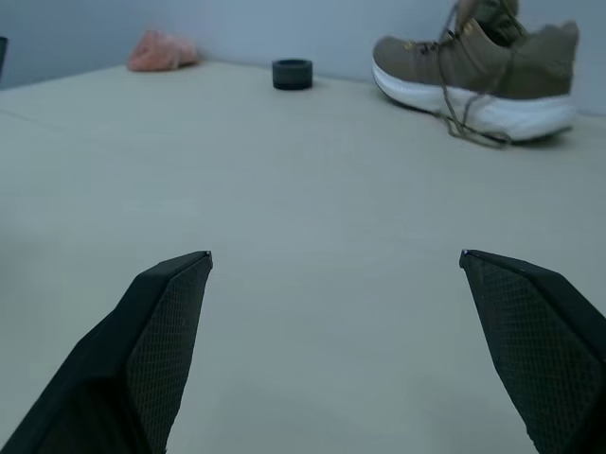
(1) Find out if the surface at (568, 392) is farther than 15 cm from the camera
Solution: nope
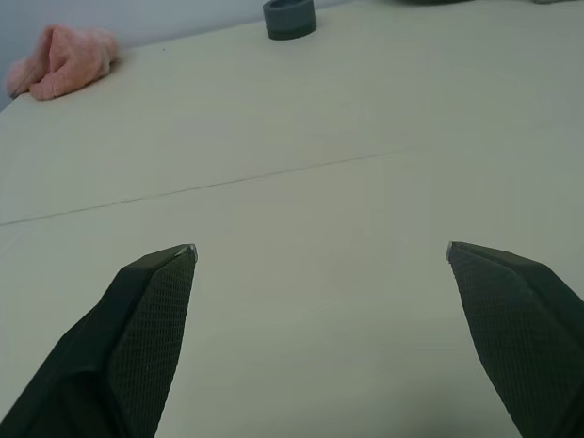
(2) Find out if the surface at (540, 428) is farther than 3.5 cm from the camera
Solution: yep
